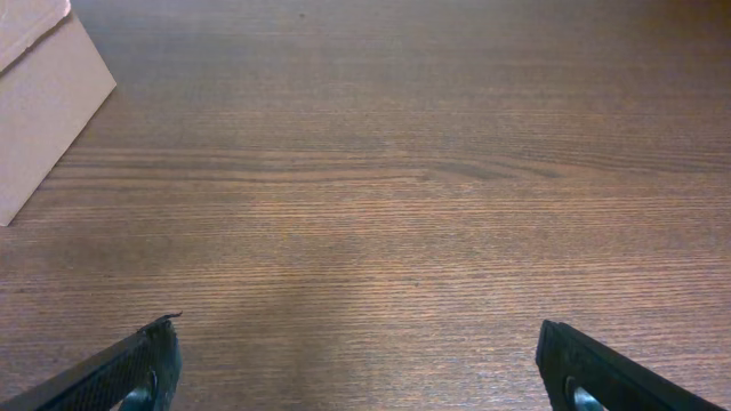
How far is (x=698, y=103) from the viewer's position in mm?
330

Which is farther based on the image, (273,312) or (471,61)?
(471,61)

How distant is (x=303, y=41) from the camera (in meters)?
0.343

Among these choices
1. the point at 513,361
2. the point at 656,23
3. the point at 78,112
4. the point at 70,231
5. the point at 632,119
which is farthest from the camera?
the point at 656,23

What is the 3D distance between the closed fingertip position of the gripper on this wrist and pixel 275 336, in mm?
111

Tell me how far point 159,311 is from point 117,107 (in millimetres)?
173

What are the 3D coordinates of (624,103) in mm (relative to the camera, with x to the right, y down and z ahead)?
(230, -89, 322)

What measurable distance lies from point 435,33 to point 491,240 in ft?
0.768

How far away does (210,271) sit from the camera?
0.684ft

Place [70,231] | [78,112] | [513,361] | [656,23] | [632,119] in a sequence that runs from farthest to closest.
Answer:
[656,23]
[632,119]
[78,112]
[70,231]
[513,361]

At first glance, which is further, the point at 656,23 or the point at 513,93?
the point at 656,23

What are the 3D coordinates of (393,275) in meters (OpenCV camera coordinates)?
(0.018, 0.041, 0.215)

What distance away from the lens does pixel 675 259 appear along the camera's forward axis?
0.767 ft

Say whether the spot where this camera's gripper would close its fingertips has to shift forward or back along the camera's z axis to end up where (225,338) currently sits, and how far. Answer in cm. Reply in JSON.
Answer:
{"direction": "forward", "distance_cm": 9.4}

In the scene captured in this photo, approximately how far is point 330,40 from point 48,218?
260 mm

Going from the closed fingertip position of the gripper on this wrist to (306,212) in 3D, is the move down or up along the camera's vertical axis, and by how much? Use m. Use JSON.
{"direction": "up", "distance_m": 0.029}

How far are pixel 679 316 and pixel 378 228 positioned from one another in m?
0.181

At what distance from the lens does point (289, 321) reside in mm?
196

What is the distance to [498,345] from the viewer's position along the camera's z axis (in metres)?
0.195

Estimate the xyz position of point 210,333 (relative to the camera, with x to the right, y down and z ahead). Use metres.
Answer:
(-0.078, 0.067, 0.189)

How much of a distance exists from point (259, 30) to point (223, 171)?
174 millimetres

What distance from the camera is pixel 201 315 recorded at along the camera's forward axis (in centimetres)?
19.4

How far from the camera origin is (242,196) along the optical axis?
23.9 centimetres

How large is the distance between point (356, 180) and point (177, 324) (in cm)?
13.6

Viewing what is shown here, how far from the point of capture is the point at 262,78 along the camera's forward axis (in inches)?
12.16

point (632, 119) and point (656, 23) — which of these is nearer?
point (632, 119)

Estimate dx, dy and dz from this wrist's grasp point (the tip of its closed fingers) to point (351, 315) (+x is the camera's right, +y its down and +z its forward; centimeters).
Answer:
(-0.6, 2.5, 10.5)
